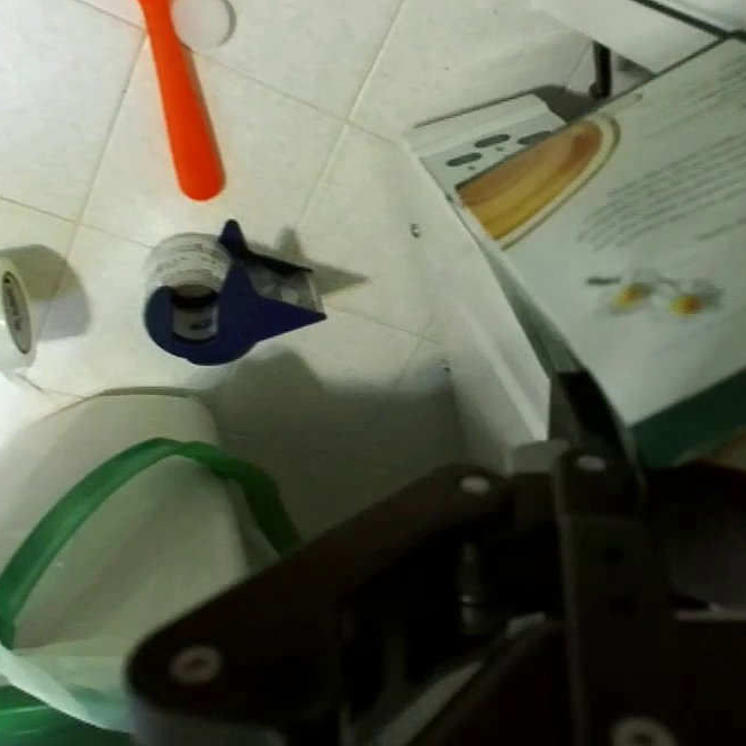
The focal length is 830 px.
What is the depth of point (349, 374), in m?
0.54
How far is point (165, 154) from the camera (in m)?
0.43
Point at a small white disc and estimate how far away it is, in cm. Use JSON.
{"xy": [209, 17], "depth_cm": 40.1}
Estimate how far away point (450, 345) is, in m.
0.51
